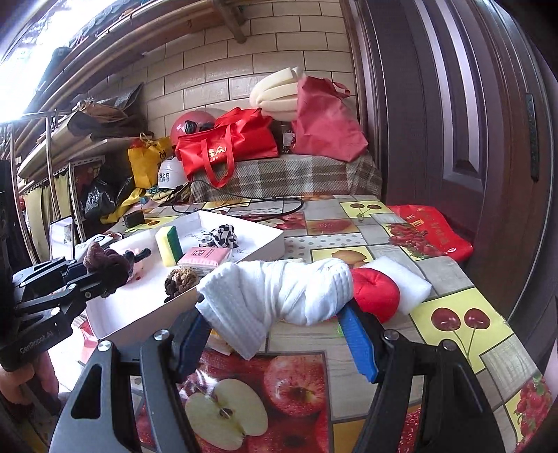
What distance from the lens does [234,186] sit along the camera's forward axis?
0.794 m

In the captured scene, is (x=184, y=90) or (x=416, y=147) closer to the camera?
(x=416, y=147)

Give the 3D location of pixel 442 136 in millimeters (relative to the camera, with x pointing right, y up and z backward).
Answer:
(568, 341, -515)

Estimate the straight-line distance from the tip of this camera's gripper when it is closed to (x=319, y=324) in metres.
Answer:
0.107

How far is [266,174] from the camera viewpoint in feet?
2.522

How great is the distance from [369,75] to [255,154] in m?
0.588

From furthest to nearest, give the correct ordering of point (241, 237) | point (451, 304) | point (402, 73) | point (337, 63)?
point (337, 63), point (402, 73), point (241, 237), point (451, 304)

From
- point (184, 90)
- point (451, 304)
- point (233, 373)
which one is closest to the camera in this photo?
point (233, 373)

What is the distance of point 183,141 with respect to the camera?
2.520ft

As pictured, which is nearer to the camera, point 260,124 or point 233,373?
point 233,373

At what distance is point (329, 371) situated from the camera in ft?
0.506

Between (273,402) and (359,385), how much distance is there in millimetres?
71

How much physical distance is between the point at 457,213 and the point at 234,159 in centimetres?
79.6

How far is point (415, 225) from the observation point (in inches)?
23.97

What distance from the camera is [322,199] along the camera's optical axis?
63.0 centimetres

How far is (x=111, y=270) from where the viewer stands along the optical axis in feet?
0.406

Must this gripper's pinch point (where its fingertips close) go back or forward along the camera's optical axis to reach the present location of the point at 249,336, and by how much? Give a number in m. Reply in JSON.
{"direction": "back", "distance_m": 0.031}

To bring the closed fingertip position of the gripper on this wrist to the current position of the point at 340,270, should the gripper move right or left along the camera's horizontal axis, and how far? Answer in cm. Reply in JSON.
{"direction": "right", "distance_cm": 2.8}

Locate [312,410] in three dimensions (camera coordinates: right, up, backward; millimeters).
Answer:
(27, -132, -122)

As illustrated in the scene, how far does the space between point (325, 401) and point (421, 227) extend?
2.148ft

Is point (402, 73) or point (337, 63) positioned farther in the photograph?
point (337, 63)

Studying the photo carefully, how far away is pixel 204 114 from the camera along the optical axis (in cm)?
85.2

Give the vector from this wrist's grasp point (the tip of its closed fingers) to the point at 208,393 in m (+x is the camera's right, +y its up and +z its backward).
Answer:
(-0.059, -0.095, -0.008)

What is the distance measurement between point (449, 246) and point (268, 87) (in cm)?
84.1

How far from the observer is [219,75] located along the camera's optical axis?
2.932 ft

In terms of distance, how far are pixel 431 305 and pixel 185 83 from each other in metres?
1.381

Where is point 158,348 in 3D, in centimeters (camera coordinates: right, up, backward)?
(-4.5, -4.2, -6.4)
